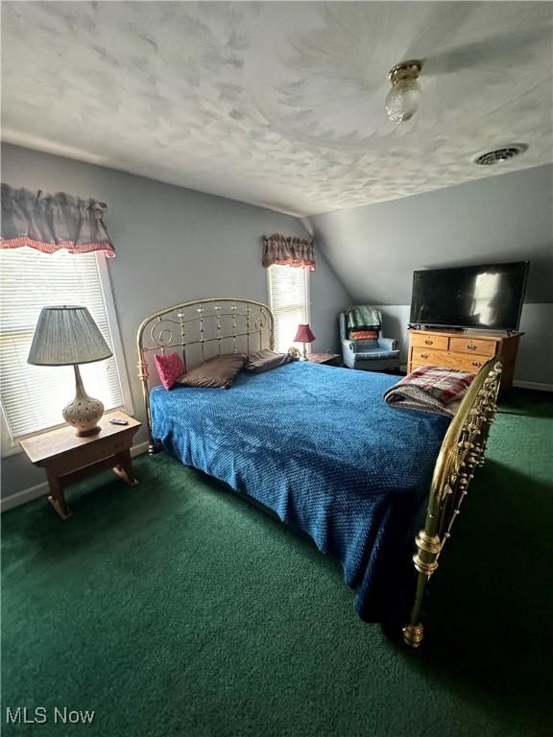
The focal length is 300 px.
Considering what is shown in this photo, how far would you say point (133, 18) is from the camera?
1.06m

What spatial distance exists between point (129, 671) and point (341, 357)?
436 centimetres

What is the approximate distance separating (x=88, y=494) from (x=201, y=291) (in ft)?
6.55

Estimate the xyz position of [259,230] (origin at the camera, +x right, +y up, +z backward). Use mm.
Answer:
(-199, 1629, -3506)

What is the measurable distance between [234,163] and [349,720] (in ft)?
10.3

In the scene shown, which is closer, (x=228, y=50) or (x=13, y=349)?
(x=228, y=50)

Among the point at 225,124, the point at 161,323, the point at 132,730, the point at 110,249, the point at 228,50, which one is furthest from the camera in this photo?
the point at 161,323

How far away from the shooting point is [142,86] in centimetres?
142

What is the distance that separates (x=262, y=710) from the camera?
106 cm

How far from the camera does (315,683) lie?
113 cm

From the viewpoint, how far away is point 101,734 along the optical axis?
1.01m

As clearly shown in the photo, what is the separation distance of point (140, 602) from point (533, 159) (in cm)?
412

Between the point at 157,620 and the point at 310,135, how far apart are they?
2.84 meters

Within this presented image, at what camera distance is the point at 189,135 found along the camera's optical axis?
188cm

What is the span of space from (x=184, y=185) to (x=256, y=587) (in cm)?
314

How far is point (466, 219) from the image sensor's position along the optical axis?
3291mm

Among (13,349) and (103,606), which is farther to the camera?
(13,349)

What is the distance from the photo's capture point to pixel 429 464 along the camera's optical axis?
134 cm

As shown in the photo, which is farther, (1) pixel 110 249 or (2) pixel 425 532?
(1) pixel 110 249

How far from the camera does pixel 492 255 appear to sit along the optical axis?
3525mm

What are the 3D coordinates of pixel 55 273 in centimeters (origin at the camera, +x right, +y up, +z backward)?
(-159, 68, -213)

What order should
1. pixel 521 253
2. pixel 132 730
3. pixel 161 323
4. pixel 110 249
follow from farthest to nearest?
pixel 521 253
pixel 161 323
pixel 110 249
pixel 132 730

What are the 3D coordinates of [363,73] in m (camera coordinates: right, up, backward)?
(0.40, 1.36, -1.37)
